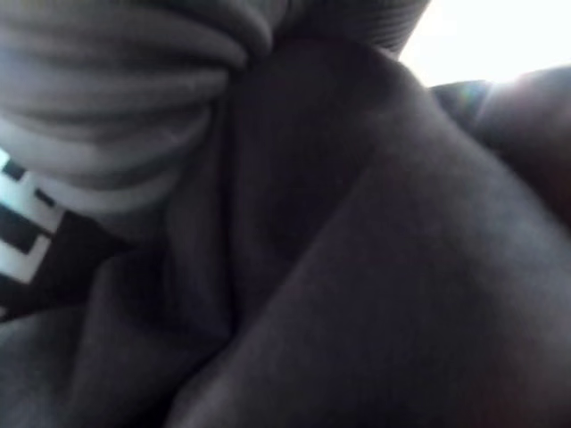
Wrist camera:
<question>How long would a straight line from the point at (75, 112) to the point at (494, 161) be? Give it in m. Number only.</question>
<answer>0.078</answer>
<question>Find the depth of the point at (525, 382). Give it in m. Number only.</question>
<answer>0.034</answer>
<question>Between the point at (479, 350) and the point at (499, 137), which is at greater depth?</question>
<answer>point at (499, 137)</answer>
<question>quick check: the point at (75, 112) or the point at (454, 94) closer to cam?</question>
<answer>point at (75, 112)</answer>
